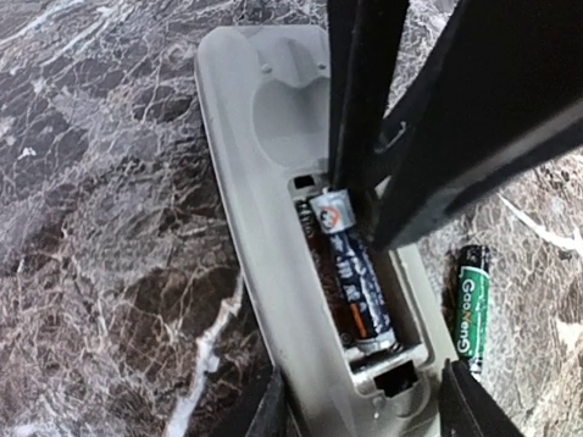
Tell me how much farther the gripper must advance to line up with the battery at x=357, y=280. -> About 17 millimetres.
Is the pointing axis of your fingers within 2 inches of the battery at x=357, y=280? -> Yes.
